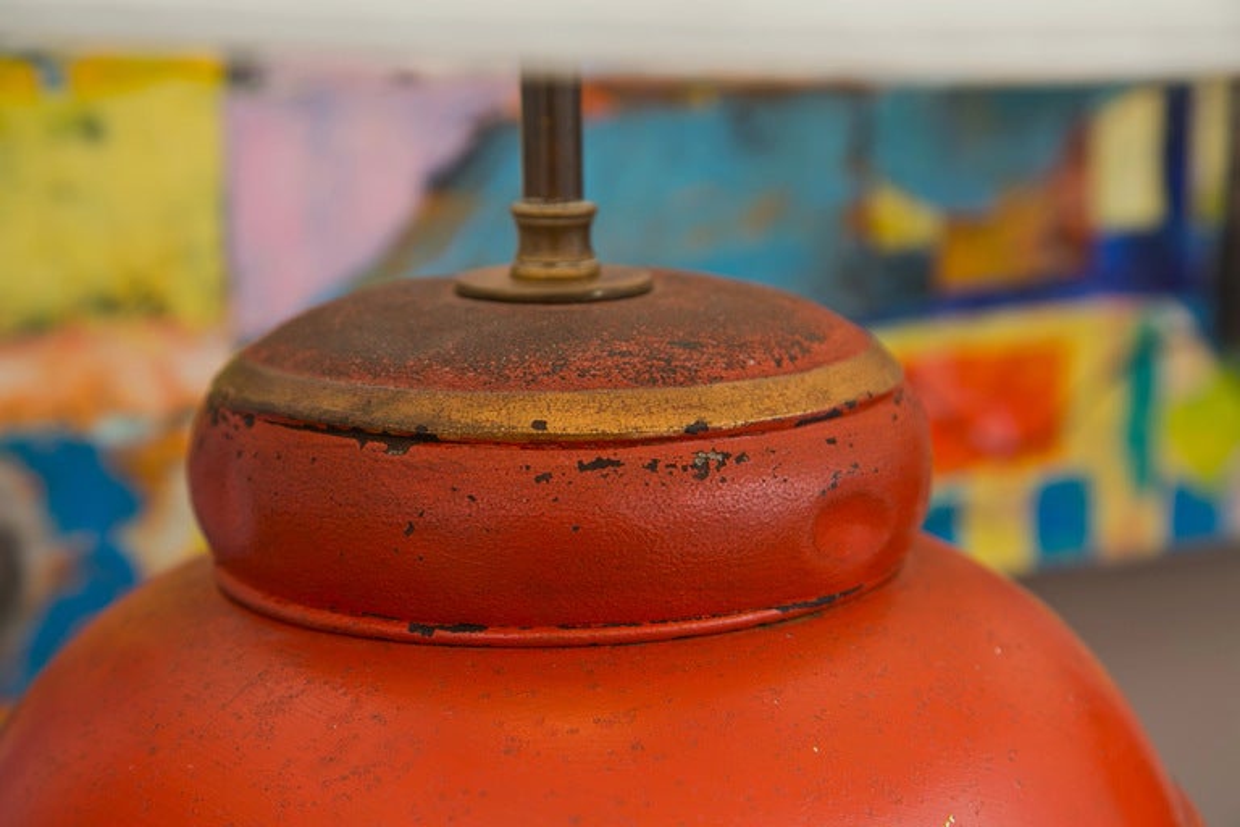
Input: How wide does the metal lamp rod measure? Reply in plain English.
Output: I'd estimate 1.3 cm.
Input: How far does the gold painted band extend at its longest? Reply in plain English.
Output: I'd put the gold painted band at 14.0 cm.
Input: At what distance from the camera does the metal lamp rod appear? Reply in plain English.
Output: 44.3 cm or so.
